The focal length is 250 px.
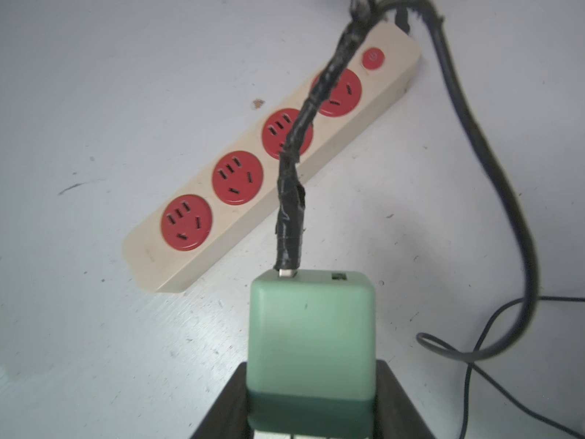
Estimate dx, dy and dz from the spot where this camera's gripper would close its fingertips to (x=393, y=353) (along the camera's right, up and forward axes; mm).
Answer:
(63, -29, 68)

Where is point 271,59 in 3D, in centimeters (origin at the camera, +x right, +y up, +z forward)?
(-1.8, 13.1, 22.0)

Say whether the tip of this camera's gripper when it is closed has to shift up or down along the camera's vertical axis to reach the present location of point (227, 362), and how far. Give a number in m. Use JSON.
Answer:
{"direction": "down", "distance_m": 0.040}

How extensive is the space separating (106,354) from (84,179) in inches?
5.36

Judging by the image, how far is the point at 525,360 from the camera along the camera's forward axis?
0.504 feet

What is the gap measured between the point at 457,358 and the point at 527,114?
0.577 ft

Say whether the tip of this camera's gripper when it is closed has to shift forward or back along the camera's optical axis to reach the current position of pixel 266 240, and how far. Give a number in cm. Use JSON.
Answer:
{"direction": "forward", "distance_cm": 9.1}

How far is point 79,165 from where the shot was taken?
213 mm

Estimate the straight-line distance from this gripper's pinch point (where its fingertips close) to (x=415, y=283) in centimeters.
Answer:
11.2

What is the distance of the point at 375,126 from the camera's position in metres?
0.197

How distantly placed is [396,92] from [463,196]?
8.7cm

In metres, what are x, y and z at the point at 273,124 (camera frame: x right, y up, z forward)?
(-0.013, 0.062, 0.173)

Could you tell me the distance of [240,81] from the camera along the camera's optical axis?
0.714ft

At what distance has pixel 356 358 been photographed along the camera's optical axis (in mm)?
70

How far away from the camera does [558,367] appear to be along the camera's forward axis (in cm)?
15.1

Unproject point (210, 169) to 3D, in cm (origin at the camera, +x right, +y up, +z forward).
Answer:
(-5.7, 3.2, 17.1)

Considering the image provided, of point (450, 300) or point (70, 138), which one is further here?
point (70, 138)

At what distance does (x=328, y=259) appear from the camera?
0.177 m

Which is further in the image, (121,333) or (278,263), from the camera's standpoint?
(121,333)

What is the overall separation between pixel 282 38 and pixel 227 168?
13.5 cm

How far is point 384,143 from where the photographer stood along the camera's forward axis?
193 mm

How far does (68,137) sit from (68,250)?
0.320ft

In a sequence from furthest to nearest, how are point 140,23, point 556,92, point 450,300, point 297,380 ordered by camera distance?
1. point 140,23
2. point 556,92
3. point 450,300
4. point 297,380

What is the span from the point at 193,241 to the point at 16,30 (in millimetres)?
311

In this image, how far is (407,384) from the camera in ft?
0.512

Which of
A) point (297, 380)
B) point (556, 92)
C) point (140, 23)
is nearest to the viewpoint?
point (297, 380)

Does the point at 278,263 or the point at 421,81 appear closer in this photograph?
the point at 278,263
